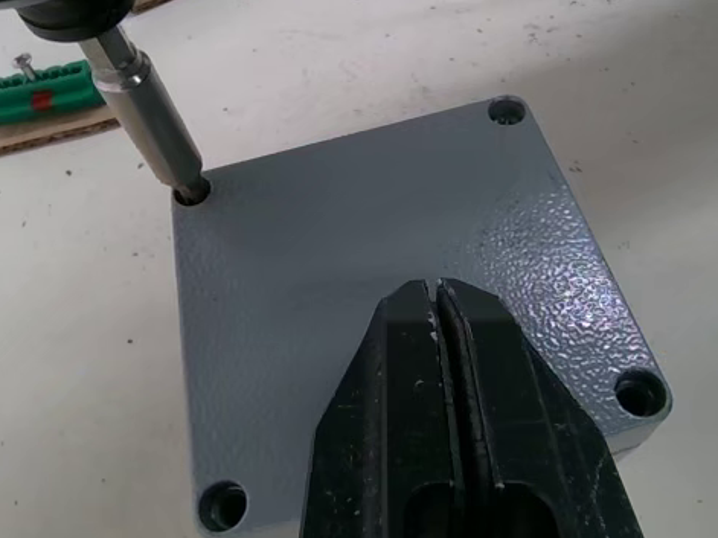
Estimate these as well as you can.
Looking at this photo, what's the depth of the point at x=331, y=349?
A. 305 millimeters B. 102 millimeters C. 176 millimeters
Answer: B
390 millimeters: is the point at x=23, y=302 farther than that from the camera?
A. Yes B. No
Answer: B
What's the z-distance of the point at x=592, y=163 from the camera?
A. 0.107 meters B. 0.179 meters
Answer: B
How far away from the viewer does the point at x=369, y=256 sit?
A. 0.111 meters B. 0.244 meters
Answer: A
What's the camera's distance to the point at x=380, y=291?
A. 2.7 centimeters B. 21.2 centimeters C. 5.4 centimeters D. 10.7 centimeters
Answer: D
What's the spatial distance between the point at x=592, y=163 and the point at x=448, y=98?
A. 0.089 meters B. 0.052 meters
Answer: B
